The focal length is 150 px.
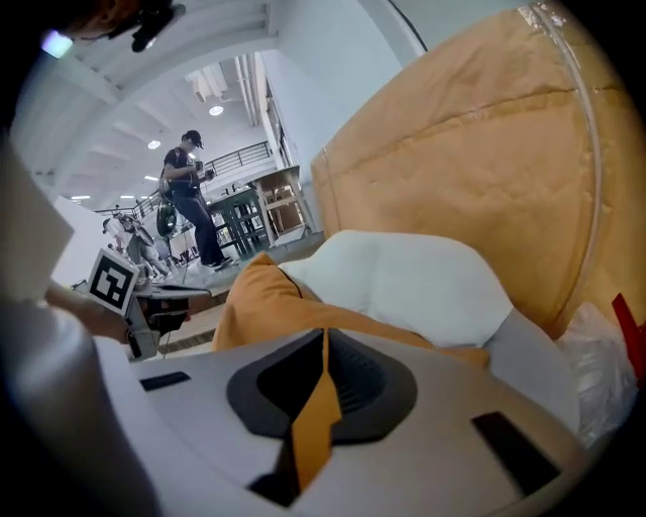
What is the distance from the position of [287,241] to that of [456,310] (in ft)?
5.436

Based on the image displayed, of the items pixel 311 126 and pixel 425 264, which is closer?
pixel 425 264

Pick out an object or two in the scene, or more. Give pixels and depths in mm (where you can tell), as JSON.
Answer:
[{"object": "orange pillow", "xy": [256, 302]}, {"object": "white pillow", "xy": [414, 283], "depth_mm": 232}]

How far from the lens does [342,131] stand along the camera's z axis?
0.705 meters

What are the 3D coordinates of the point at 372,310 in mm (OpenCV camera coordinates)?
(98, 113, 292)

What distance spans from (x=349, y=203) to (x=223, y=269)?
1.441 meters

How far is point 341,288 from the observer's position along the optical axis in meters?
0.342

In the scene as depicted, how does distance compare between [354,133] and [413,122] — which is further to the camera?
[354,133]

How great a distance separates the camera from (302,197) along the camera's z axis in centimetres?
158.5

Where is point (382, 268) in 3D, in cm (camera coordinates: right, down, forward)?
(11.3, 2.7, 29.0)

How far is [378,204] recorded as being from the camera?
0.703 meters

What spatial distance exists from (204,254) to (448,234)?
2226 millimetres

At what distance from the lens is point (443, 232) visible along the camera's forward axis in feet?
1.398

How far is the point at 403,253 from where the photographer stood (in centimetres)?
26.0

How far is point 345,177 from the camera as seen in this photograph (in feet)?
2.869

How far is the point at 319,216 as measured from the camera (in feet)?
5.264

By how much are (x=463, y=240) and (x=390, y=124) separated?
0.472 meters

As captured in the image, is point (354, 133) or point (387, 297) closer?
point (387, 297)
